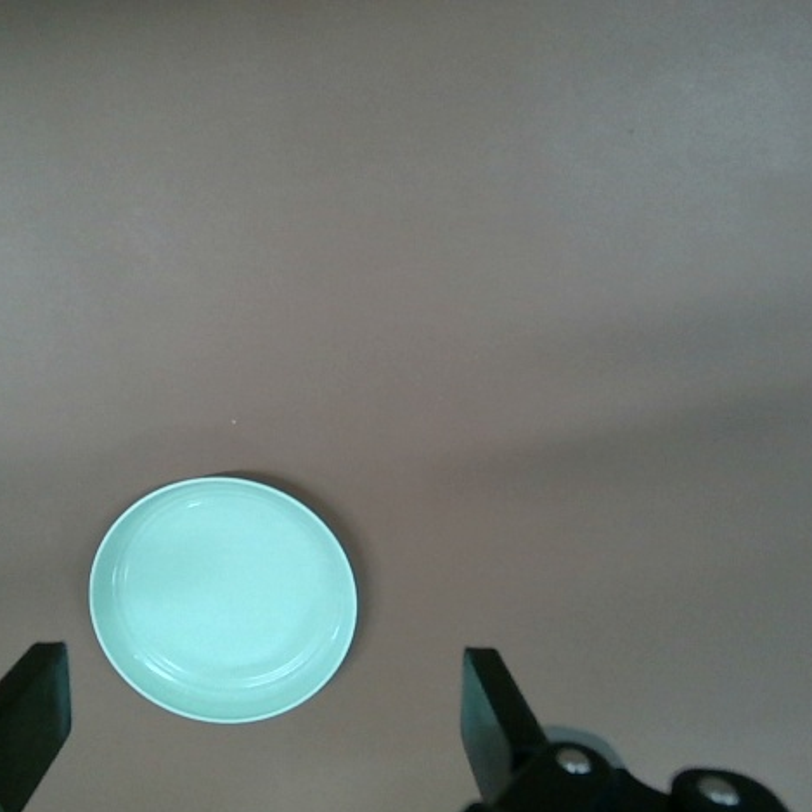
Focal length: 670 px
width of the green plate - 200 millimetres.
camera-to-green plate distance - 512 millimetres.
